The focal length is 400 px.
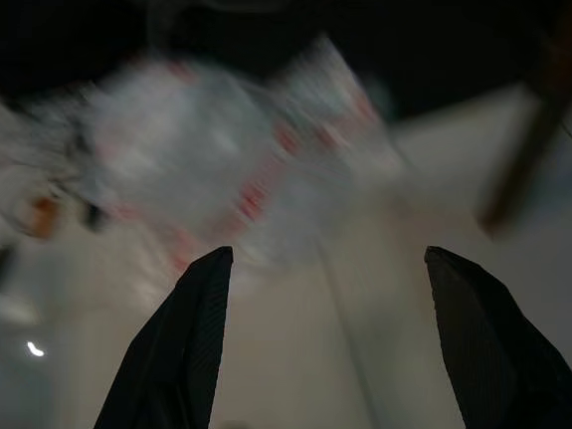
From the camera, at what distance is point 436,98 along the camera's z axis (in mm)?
888

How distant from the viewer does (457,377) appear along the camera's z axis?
89mm

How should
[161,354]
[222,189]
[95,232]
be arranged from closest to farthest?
1. [161,354]
2. [222,189]
3. [95,232]

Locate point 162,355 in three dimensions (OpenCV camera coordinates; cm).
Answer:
(-2.1, 2.5, 7.1)

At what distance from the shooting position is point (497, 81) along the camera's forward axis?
0.876 metres

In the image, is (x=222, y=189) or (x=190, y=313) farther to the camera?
(x=222, y=189)

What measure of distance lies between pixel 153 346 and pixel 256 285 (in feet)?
2.429

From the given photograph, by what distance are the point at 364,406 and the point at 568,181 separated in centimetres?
59.6

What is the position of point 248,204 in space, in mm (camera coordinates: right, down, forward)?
(-67, -18, 721)

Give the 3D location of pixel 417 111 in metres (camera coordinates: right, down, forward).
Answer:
(0.289, -0.226, 0.886)

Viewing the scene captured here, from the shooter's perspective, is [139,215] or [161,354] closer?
[161,354]

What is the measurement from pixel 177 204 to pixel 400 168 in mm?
450

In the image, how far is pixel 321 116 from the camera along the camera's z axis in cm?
88.2

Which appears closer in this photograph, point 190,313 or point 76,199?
point 190,313

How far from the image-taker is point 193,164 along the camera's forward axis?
25.63 inches

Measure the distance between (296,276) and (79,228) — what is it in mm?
566

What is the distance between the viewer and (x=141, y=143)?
2.073ft

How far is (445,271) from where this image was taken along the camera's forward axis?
102 millimetres

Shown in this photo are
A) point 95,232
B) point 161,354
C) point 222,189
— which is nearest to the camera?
point 161,354

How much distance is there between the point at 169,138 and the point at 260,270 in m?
0.309

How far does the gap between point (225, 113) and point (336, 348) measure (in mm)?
457

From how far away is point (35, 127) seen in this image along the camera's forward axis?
3.933 feet

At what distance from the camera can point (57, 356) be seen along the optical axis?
855 millimetres
